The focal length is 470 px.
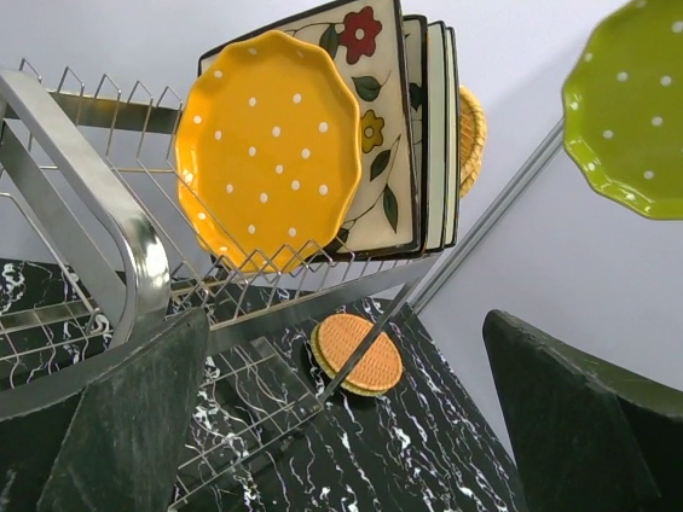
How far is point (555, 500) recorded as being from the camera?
0.317ft

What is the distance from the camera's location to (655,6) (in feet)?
1.165

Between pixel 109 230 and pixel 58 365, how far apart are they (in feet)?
1.553

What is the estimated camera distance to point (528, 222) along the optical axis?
3.289 ft

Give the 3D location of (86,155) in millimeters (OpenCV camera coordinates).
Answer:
(-133, -53, 248)

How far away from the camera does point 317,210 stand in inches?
14.81

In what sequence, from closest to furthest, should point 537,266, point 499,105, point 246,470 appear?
point 246,470
point 499,105
point 537,266

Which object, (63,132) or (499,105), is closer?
(63,132)

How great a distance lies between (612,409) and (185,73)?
636 millimetres

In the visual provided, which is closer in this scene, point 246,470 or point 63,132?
point 63,132

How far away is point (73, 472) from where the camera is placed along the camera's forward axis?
0.075 metres

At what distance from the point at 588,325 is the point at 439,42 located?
0.679 m

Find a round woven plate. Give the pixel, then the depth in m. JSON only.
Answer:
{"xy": [380, 364], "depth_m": 0.892}

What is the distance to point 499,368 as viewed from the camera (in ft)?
0.438

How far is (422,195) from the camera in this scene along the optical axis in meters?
0.390

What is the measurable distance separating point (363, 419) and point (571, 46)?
2.485 feet

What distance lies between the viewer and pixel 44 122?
0.826ft

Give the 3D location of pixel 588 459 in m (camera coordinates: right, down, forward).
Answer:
(0.045, 0.037, 0.083)
